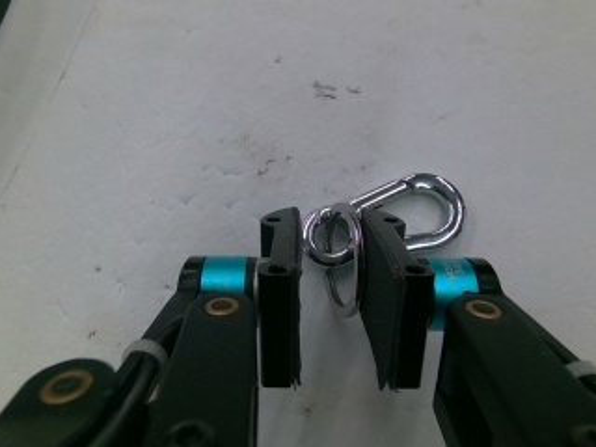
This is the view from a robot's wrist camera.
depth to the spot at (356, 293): 0.100 meters.
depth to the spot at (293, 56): 0.142 meters.
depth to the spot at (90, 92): 0.148 meters.
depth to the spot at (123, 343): 0.124 meters.
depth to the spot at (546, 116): 0.126 meters.
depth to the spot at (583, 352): 0.109 meters.
